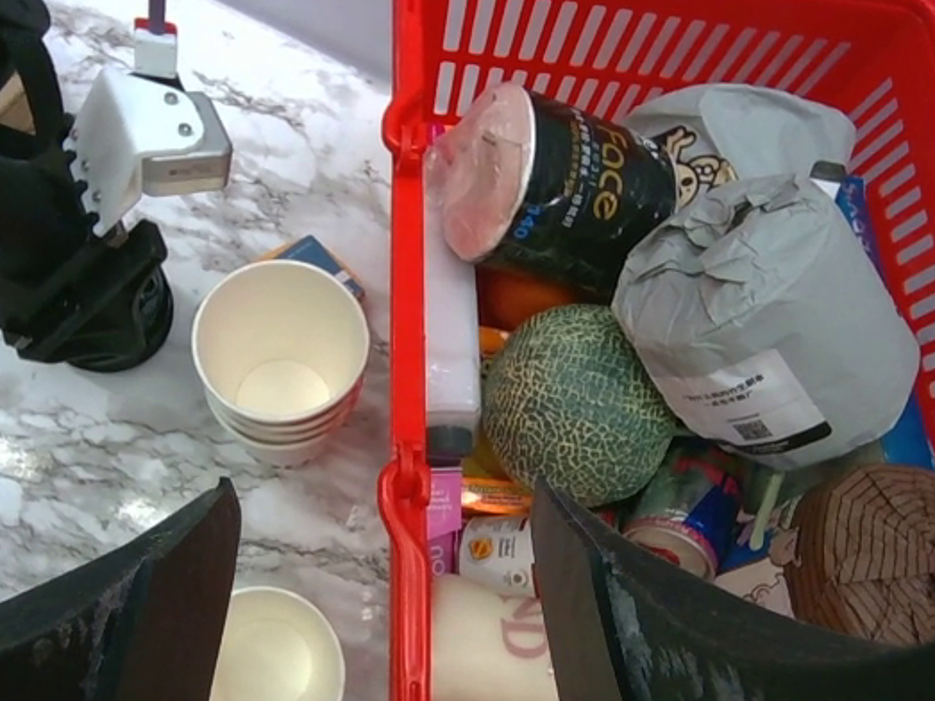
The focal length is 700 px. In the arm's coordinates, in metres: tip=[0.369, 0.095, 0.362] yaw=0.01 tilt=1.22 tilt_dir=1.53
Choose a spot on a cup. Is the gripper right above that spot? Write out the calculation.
Cup: at (277, 678)
Spot straight below the gripper: (322, 612)
Error right in the picture: about -0.026 m
Error up in the picture: about -0.041 m
Picture right, in the arm's axes = (cos(yaw), sin(yaw)) = (cos(0.01), sin(0.01)) = (1.000, 0.010)
Picture up, in the arm's axes = (-sin(yaw), cos(yaw)) = (-0.010, 1.000)
Move = error right * picture right + error up * picture up = -0.026 * (1.000, 0.010) + (-0.041) * (-0.010, 1.000) = (-0.026, -0.041) m
Goal = tip + move = (0.369, 0.095) + (-0.026, -0.041) = (0.343, 0.054) m
Distance to move = sqrt((-0.026)^2 + (-0.041)^2) = 0.049 m
Lined up (within 0.02 m)? 0.049 >= 0.02, so no
